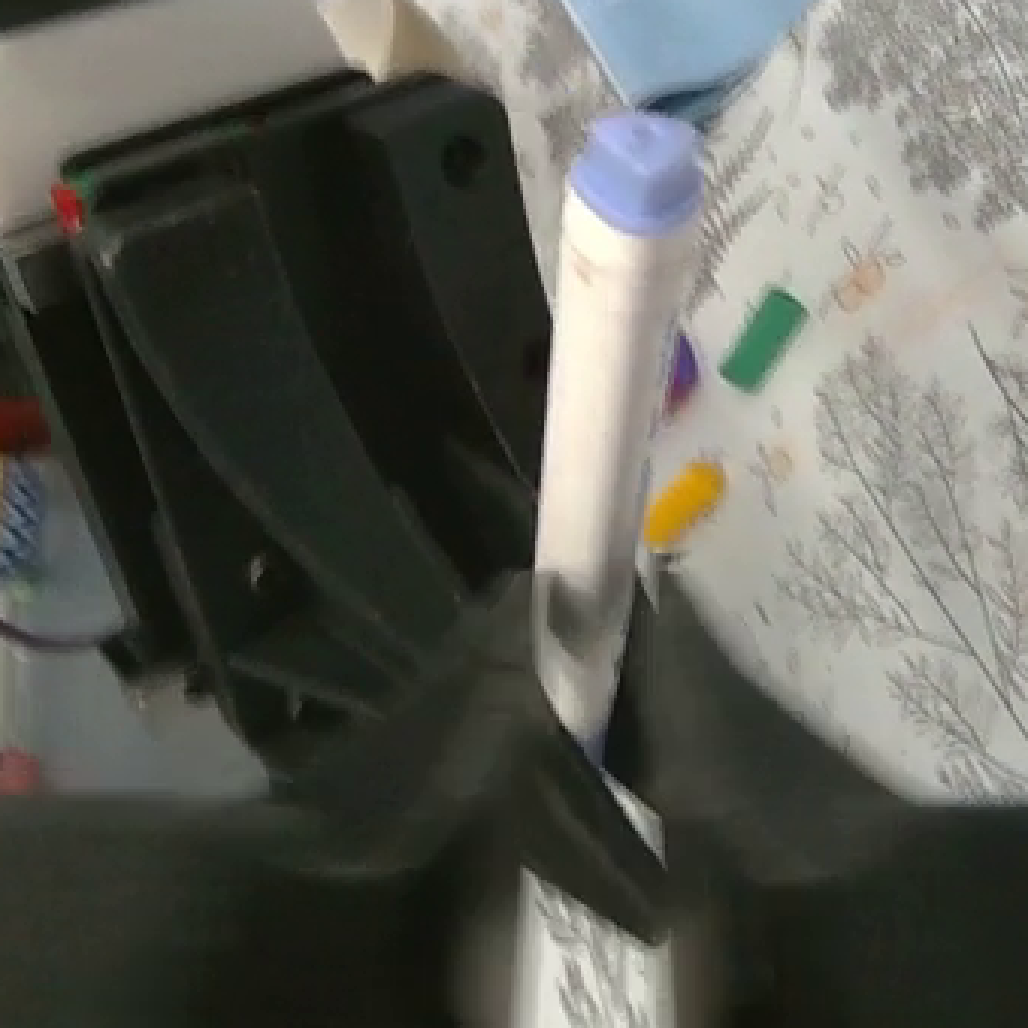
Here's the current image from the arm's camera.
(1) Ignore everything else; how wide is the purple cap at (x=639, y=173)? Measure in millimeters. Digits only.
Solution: 12
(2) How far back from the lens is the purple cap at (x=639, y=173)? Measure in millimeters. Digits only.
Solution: 107
